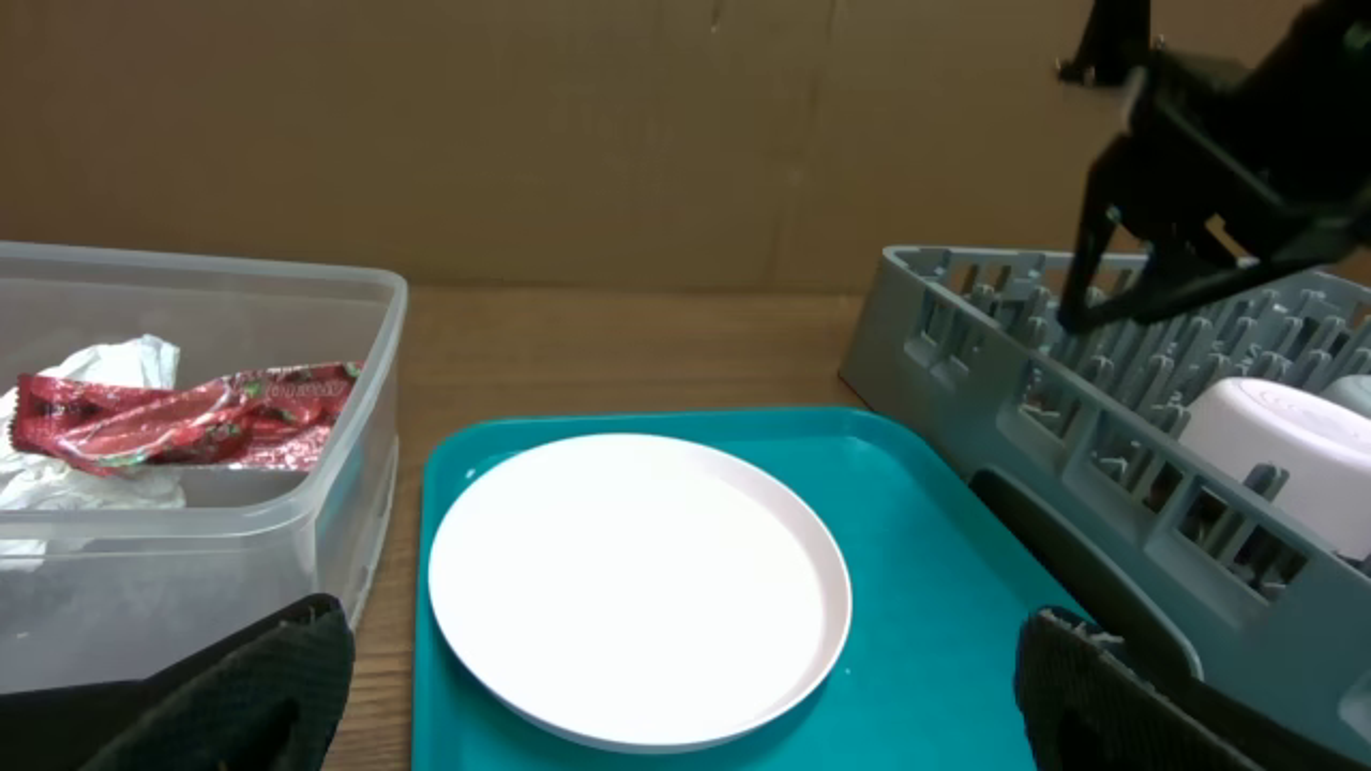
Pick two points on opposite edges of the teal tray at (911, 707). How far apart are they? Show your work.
Physical span ≈ 31.0 cm
Edges: (418, 588), (1061, 588)
Apparent span = 1061 - 418 = 643 px
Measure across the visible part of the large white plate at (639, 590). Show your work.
Physical span ≈ 18.4 cm
Edges: (429, 593), (849, 593)
Apparent span = 849 - 429 = 420 px
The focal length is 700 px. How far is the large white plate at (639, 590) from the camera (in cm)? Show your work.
Depth = focal length * physical span / apparent span = 700 * 18.4 / 420 = 30.7 cm
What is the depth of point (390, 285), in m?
0.331
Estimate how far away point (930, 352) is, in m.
0.467
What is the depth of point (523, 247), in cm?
59.7
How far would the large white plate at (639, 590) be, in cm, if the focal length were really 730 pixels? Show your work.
Depth = focal length * physical span / apparent span = 730 * 18.4 / 420 = 32.0 cm
